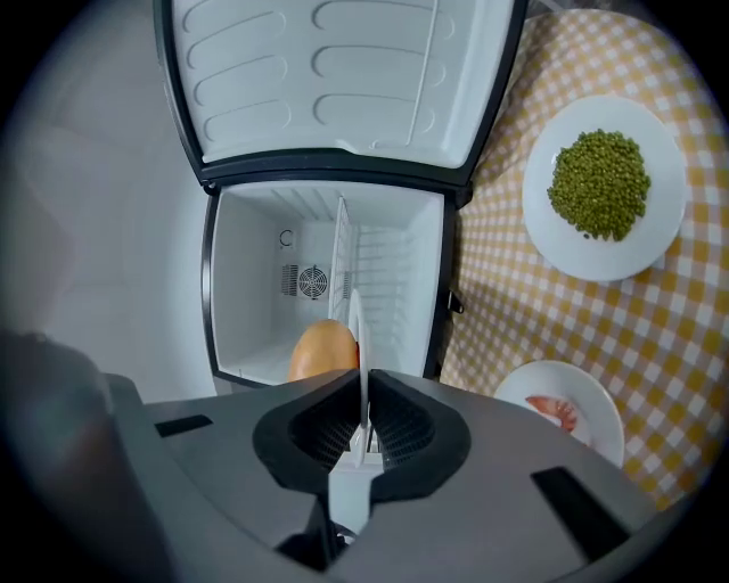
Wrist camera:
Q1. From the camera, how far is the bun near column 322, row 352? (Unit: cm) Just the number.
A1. 12.5

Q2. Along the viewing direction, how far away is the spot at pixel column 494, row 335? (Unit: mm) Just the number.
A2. 186

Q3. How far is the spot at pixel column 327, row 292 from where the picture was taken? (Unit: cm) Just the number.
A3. 48.0

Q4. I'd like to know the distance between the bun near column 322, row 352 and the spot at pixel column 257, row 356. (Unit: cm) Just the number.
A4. 35.2

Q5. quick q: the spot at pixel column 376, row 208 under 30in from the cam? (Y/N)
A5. Y

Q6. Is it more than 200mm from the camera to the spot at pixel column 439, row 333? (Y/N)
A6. Y

